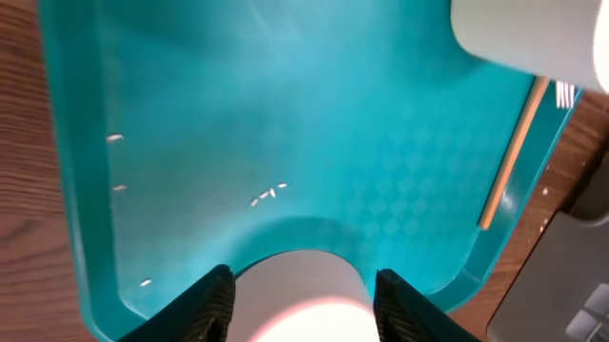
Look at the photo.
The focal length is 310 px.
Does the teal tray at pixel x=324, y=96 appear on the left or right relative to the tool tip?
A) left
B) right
B
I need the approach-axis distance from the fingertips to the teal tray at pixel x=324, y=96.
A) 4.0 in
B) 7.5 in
A
